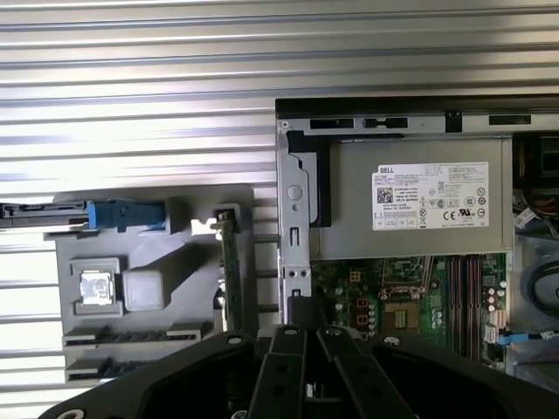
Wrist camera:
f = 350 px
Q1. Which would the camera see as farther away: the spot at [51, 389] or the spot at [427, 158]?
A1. The spot at [51, 389] is further away.

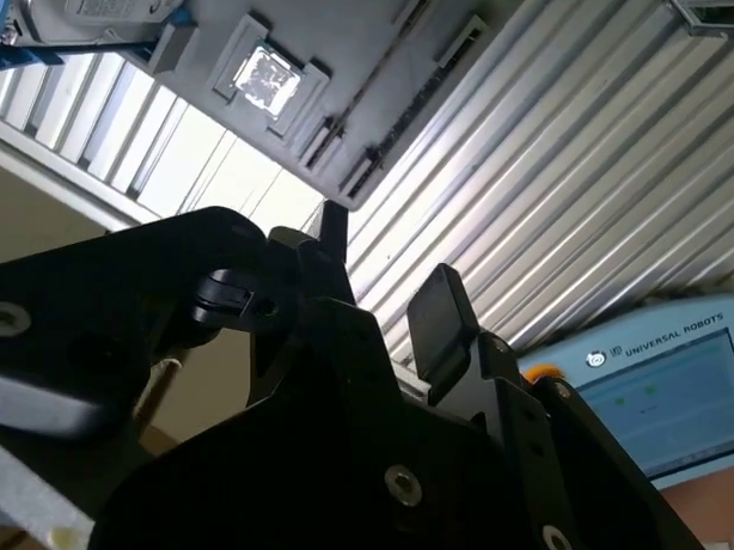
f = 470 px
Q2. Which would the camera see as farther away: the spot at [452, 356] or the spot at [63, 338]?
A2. The spot at [452, 356] is further away.

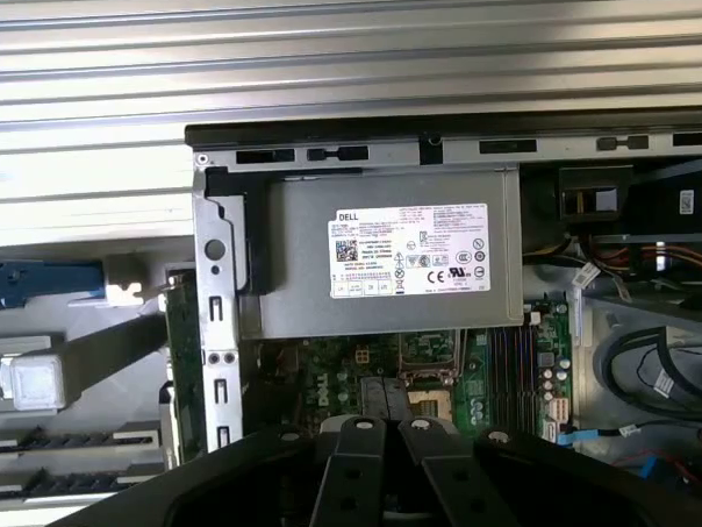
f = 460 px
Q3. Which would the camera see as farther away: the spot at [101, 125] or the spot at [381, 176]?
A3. The spot at [101, 125] is further away.

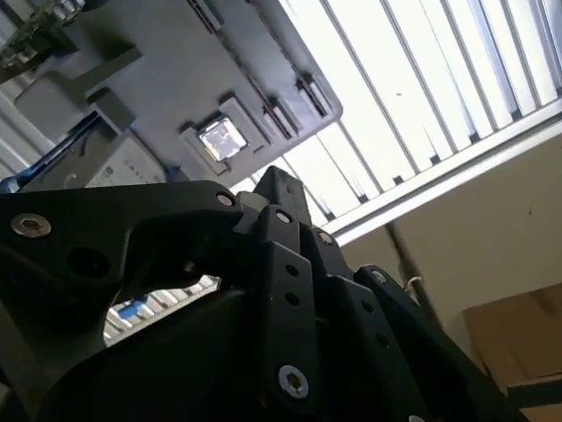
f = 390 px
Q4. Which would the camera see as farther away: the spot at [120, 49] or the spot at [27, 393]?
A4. The spot at [120, 49] is further away.

